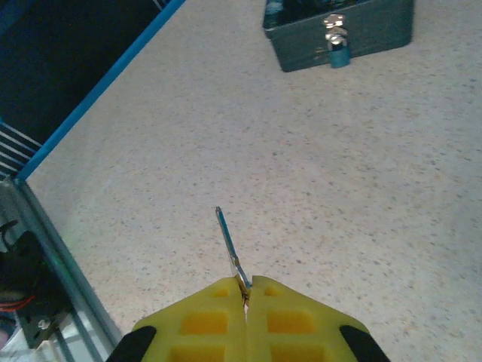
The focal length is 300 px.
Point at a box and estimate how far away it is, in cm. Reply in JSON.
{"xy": [377, 26], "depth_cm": 34.1}
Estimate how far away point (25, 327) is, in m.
0.391
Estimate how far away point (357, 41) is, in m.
0.362
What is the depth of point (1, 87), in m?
0.570
